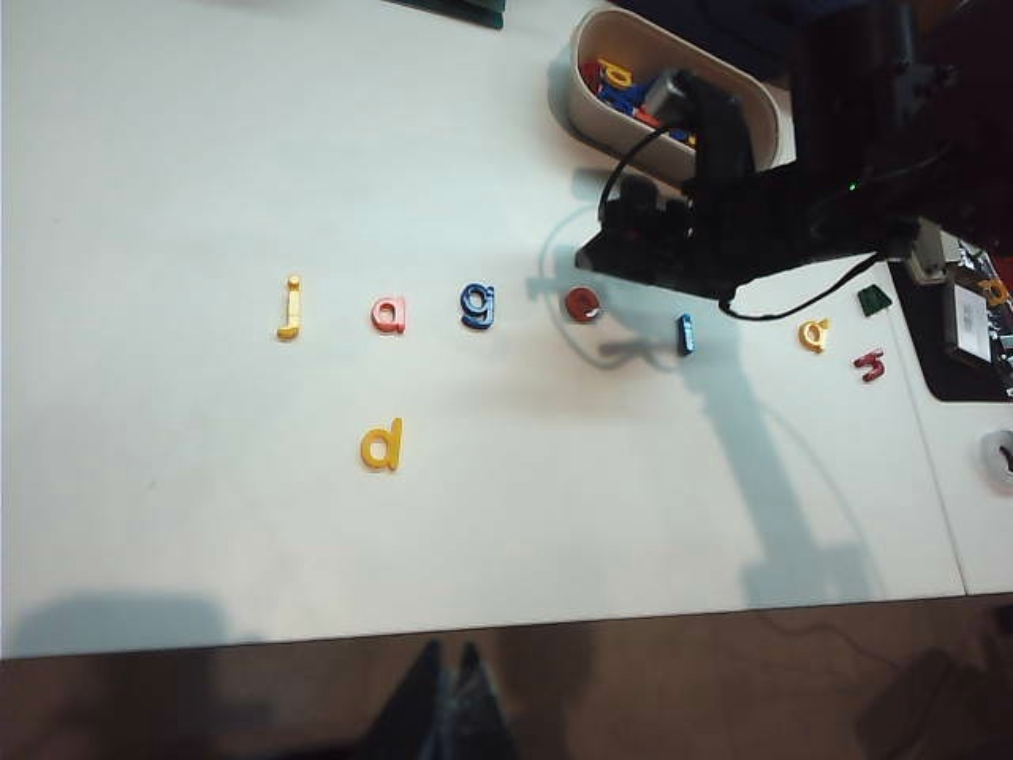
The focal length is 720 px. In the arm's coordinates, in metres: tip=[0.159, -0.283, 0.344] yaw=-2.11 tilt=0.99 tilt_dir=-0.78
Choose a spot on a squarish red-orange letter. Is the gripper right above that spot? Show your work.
Squarish red-orange letter: pixel (390, 315)
Spot straight below the gripper: (247, 715)
Offset right in the picture ≈ 0.030 m
Offset up in the picture ≈ 0.231 m
Picture right, in the arm's axes = (cos(yaw), sin(yaw)) = (cos(-2.11), sin(-2.11)) = (-0.513, -0.858)
Picture up, in the arm's axes = (-sin(yaw), cos(yaw)) = (0.858, -0.513)
Move = offset right · picture right + offset up · picture up = 0.030 · (-0.513, -0.858) + 0.231 · (0.858, -0.513) = (0.183, -0.144) m
Goal = tip + move = (0.159, -0.283) + (0.183, -0.144) = (0.342, -0.427) m
Length of the move = √(0.183² + (-0.144)²) = 0.233 m
Lined up (within 0.02 m)? 0.233 ≥ 0.02, so no
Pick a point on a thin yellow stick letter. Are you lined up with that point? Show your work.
Thin yellow stick letter: pixel (290, 307)
Spot straight below the gripper: (247, 715)
Offset right in the picture ≈ -0.030 m, ignoring height (the point only appears right of the landing spot because of the viewpoint)
Offset up in the picture ≈ 0.223 m
Picture right, in the arm's axes = (cos(yaw), sin(yaw)) = (cos(-2.11), sin(-2.11)) = (-0.513, -0.858)
Picture up, in the arm's axes = (-sin(yaw), cos(yaw)) = (0.858, -0.513)
Move = offset right · picture right + offset up · picture up = -0.030 · (-0.513, -0.858) + 0.223 · (0.858, -0.513) = (0.207, -0.089) m
Goal = tip + move = (0.159, -0.283) + (0.207, -0.089) = (0.366, -0.372) m
Length of the move = √(0.207² + (-0.089)²) = 0.225 m
Lined up (within 0.02 m)? 0.225 ≥ 0.02, so no
